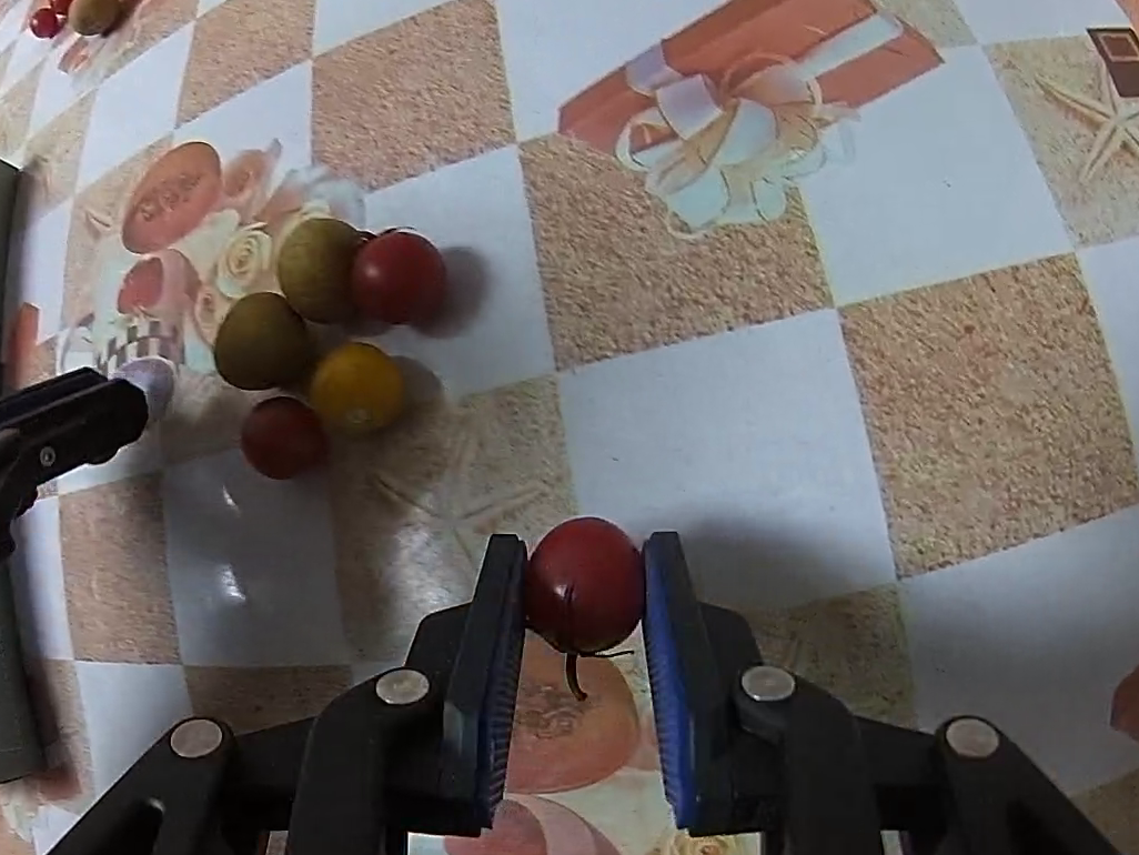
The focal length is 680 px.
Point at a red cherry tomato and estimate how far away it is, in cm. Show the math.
Position in the image: (402, 275)
Endpoints: (398, 230), (398, 323)
Size in the image = 323 - 230 = 93 px
Real size: about 2.2 cm
Distance from the camera = focal length * real size / size in the image = 680 * 2.2 / 93 = 16.1 cm
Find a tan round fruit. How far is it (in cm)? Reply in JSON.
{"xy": [260, 345], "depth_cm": 15.7}
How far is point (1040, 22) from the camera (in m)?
0.143
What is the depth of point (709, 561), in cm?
14.2
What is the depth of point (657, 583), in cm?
10.2
